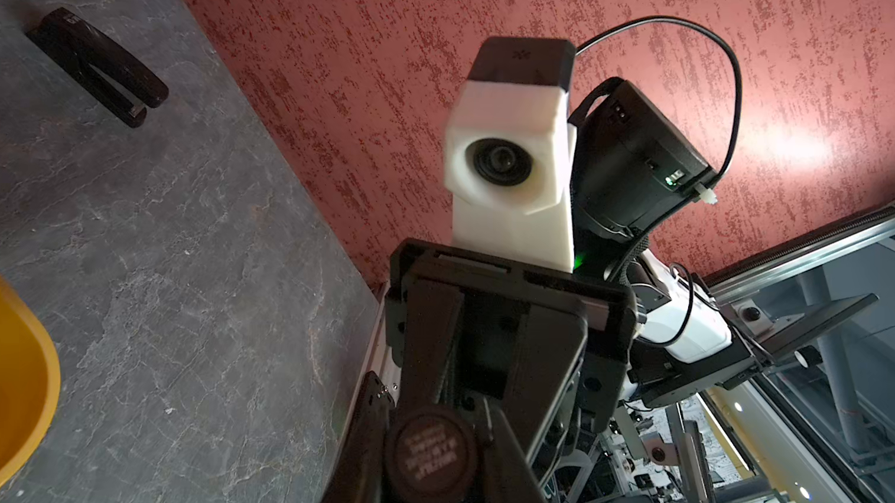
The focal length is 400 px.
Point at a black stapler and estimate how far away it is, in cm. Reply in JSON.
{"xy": [98, 68], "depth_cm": 36.7}
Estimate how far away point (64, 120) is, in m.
0.346
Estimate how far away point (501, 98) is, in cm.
11.5
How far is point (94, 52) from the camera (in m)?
0.359
